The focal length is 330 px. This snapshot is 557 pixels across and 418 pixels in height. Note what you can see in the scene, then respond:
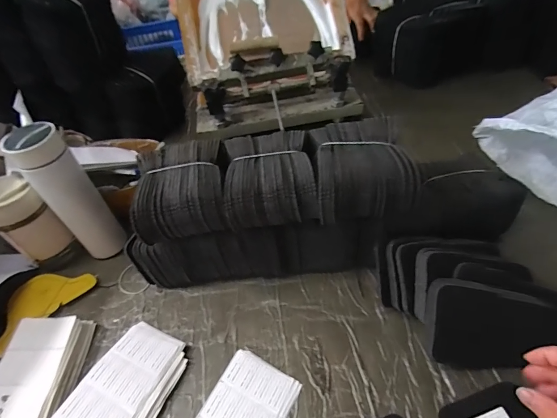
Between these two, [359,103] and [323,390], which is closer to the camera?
[323,390]

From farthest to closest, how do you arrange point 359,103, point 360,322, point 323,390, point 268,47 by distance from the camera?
point 359,103 → point 268,47 → point 360,322 → point 323,390

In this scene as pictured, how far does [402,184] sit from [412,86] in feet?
1.792

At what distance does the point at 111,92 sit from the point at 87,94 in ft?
0.230

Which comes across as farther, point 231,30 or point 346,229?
point 231,30

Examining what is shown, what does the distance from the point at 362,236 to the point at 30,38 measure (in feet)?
2.248

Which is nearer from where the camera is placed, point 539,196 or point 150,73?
point 539,196

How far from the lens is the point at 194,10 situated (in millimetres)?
723

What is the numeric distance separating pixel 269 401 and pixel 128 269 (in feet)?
1.004

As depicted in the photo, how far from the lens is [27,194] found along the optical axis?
1.554 feet

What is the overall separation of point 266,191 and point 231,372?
231 millimetres

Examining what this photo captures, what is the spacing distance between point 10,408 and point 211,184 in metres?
0.355

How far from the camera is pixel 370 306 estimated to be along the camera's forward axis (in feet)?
1.514

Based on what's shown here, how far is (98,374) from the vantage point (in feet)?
1.369

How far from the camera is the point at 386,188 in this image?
0.393 meters

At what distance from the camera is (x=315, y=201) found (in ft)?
1.313

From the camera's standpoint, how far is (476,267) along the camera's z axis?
400 mm

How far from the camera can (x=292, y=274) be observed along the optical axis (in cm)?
50.4

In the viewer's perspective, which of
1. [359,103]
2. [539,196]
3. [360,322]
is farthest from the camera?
[359,103]

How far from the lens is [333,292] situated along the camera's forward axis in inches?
18.98

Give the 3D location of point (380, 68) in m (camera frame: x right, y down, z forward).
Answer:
(0.252, -0.349, 0.832)

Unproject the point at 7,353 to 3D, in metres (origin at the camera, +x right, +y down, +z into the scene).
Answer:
(-0.355, 0.190, 0.439)

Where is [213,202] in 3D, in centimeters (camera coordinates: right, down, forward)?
(-7.8, -0.8, 40.2)
